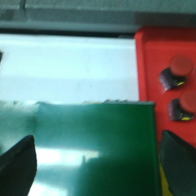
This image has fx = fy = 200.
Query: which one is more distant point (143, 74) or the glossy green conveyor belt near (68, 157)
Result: Point (143, 74), I'd say.
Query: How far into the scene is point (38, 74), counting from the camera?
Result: 40.0 cm.
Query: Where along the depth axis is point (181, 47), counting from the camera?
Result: Somewhere near 41.4 cm.
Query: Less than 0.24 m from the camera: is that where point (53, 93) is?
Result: No
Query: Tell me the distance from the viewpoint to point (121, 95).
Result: 38.3 cm, roughly.
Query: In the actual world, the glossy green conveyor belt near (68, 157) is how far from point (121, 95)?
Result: 15.6 cm
